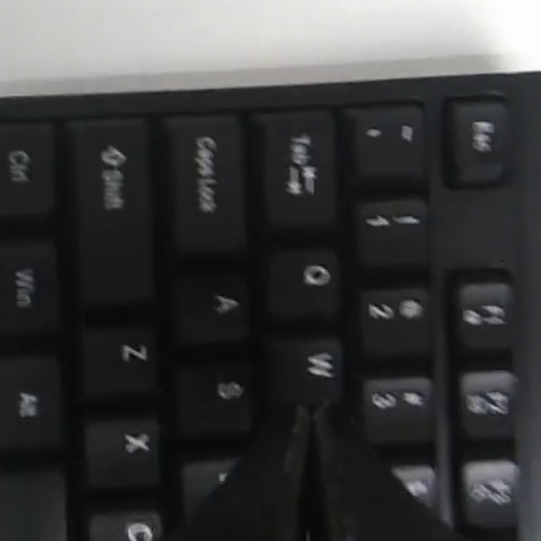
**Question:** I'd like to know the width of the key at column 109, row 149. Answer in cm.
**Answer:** 1.6

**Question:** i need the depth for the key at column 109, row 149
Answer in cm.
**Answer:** 13.8

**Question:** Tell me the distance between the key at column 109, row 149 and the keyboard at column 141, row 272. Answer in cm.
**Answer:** 2.6

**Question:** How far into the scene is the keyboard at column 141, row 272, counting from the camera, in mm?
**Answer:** 138

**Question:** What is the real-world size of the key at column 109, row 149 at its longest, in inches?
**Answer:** 1.5

